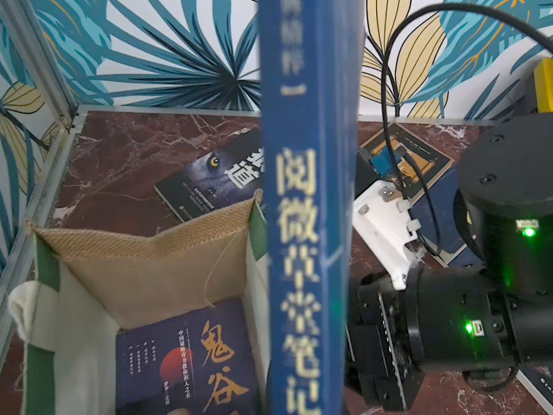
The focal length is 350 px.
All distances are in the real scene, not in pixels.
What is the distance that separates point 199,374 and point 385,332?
0.270m

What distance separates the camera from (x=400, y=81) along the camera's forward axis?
0.696m

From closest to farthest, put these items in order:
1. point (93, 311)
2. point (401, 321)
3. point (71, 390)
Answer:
point (401, 321) < point (71, 390) < point (93, 311)

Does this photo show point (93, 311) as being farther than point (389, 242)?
Yes

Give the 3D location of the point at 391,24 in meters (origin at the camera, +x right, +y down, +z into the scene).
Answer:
(0.206, -0.305, 0.603)

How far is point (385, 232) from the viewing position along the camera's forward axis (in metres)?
0.220

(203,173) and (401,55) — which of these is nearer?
(203,173)

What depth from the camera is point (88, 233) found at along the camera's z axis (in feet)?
0.898

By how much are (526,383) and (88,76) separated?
83.5 cm

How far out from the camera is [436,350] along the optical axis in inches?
7.55

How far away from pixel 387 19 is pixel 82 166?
56.6cm

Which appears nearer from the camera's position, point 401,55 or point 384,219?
point 384,219

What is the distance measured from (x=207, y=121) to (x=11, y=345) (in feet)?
1.399

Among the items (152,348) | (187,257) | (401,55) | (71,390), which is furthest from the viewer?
(401,55)

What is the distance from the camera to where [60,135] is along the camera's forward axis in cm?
67.1

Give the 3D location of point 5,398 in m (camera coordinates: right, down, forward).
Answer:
(-0.301, 0.199, 0.421)

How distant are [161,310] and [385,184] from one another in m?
0.289

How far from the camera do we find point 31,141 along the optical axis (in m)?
0.622

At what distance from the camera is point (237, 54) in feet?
2.080

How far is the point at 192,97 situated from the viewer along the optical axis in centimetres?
70.0

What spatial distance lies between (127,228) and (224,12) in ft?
1.167

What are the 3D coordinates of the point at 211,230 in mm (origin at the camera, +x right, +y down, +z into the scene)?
(-54, 19, 305)

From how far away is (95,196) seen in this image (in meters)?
0.571
